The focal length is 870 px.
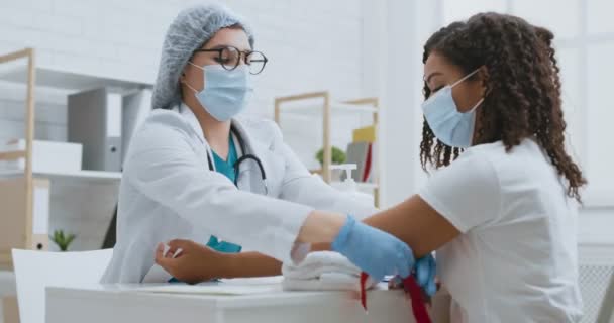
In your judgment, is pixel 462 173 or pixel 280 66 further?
pixel 280 66

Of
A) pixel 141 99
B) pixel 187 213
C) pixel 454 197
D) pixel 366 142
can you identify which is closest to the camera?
pixel 454 197

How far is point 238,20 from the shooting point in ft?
6.80

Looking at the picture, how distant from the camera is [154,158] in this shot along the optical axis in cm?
179

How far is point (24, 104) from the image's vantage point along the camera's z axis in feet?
11.4

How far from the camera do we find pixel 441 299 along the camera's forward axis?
5.21ft

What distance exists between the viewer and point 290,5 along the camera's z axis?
180 inches

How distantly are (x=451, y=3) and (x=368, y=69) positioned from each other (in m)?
0.59

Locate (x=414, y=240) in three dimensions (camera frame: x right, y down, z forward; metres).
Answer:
(0.18, 0.13, 1.43)

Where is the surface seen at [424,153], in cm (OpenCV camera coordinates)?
(27, -2, 196)

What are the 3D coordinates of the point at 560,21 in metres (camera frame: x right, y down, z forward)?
(1.28, -0.71, 4.37)

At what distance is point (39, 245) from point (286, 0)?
2.00 metres

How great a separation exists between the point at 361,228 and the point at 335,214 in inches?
2.7

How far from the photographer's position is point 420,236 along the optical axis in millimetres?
1423

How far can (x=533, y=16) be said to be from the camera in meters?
4.44

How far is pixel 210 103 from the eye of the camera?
2.05m

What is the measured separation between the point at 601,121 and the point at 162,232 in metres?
2.90

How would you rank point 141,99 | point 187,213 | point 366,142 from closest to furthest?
point 187,213 < point 141,99 < point 366,142

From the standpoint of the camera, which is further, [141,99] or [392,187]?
[392,187]

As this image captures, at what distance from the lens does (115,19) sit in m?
3.80

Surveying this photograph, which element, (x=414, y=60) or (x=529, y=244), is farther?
(x=414, y=60)

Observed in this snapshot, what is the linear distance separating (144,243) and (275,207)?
0.47 meters

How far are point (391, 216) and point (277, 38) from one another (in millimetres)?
3128
